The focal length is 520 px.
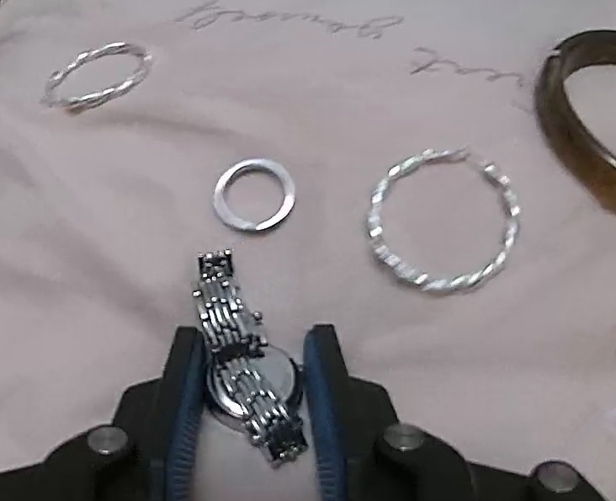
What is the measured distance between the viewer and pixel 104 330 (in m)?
0.115

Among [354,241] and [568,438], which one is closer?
[568,438]

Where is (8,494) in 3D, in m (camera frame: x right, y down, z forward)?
(-0.046, 0.040, 0.066)

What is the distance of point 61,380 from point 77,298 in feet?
0.071

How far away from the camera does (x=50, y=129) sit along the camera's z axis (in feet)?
0.493

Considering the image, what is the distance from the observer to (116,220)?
13.1 cm

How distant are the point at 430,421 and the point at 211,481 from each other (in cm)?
4.5

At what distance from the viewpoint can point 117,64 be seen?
165 millimetres

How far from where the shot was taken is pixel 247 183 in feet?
0.441

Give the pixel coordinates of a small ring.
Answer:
(255,196)

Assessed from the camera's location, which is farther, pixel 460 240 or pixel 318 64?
pixel 318 64

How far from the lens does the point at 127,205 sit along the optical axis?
0.133 meters

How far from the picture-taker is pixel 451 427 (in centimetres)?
9.8

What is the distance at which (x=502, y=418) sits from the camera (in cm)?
9.8

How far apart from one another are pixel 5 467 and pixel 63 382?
26 mm

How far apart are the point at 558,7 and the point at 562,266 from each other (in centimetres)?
11.4

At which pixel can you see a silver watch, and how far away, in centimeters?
[253,381], 10.5 centimeters

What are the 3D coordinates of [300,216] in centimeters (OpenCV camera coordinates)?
(-0.2, -0.8, 12.8)

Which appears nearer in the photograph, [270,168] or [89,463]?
[89,463]
